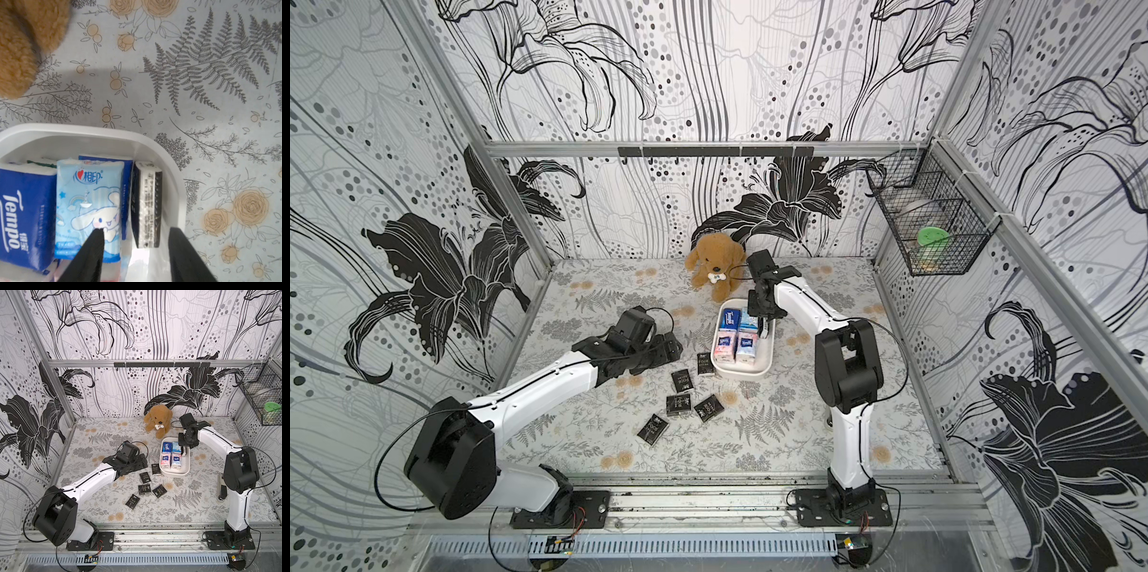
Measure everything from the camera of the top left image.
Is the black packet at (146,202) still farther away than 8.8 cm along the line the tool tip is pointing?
no
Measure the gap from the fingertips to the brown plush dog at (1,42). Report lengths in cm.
17.4 cm
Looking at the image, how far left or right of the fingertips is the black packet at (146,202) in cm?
right by 0.8 cm
